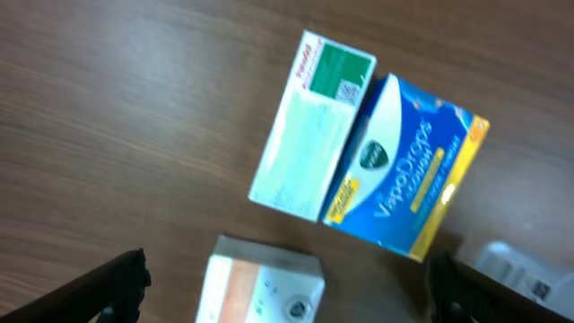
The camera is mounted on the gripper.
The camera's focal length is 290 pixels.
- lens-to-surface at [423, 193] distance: 0.204 metres.
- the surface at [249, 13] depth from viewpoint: 0.212 metres.
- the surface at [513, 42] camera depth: 0.224 metres.
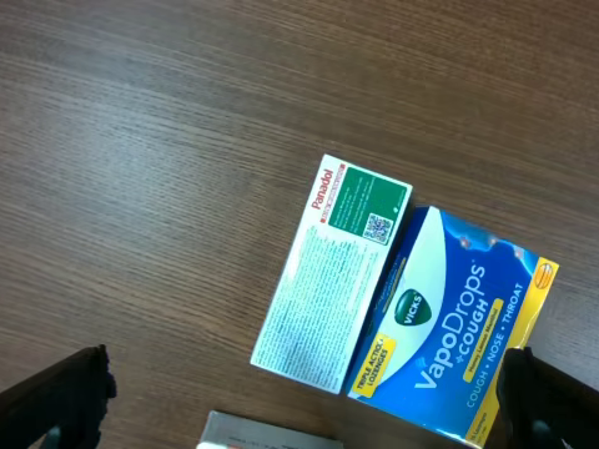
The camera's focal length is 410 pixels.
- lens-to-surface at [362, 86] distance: 0.246 metres.
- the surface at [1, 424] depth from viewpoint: 0.064 metres.
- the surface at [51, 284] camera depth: 0.235 metres.
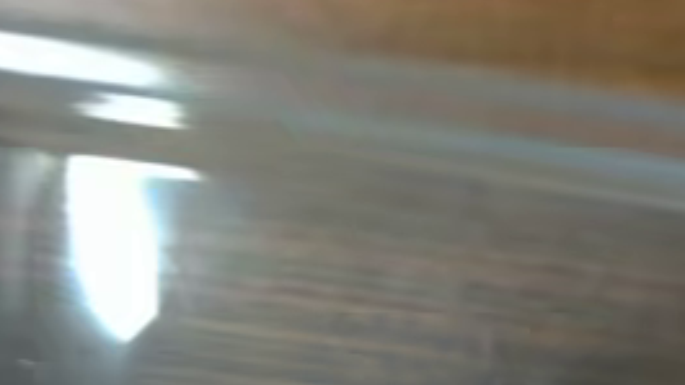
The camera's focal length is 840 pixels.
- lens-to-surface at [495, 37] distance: 0.168 metres.
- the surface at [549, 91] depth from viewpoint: 0.164 metres.
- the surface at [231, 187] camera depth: 0.181 metres.
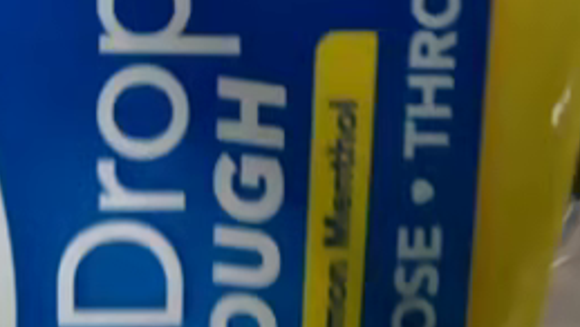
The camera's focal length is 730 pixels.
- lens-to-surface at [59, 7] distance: 0.058 metres.
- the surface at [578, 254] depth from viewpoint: 0.233 metres.
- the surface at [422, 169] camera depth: 0.068 metres.
